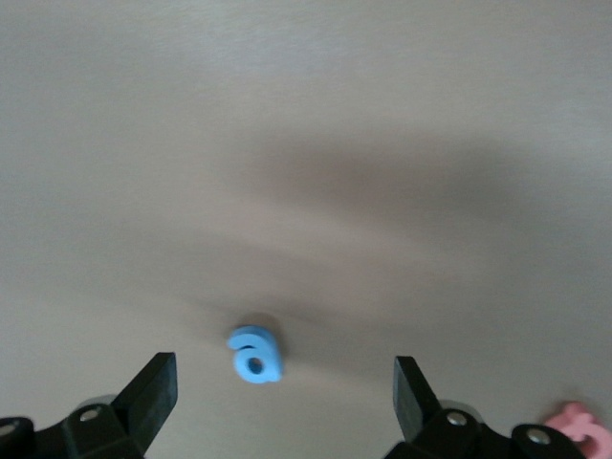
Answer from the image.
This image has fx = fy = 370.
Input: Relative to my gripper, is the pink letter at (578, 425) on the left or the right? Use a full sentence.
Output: Relative to the gripper, the pink letter at (578, 425) is on the right.
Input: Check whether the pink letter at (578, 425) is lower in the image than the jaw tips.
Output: Yes.
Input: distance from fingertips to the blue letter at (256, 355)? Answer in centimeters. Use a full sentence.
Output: The straight-line distance between the gripper tips and the blue letter at (256, 355) is 4.2 centimeters.
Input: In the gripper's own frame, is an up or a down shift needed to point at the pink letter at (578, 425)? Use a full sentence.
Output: To aim directly at the pink letter at (578, 425), the end effector must shift, in its own frame, down.
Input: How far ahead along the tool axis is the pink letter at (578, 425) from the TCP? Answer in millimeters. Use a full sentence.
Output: The gripper's remaining advance to be level with the pink letter at (578, 425) is 25 millimeters.
